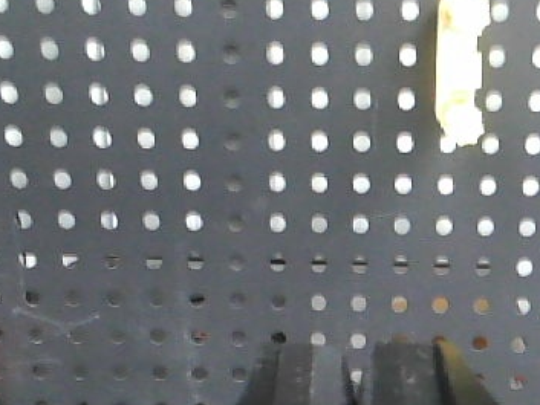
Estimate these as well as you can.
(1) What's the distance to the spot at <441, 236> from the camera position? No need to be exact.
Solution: ~11 inches.
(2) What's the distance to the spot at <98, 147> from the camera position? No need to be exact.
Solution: ~11 inches.
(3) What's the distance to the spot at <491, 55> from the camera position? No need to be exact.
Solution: ~10 inches.
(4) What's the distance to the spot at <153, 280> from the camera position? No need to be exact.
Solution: ~12 inches.
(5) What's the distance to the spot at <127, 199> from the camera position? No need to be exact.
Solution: ~12 inches.
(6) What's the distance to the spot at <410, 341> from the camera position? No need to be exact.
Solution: ~12 inches.
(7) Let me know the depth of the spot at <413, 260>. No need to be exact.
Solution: ~11 inches.
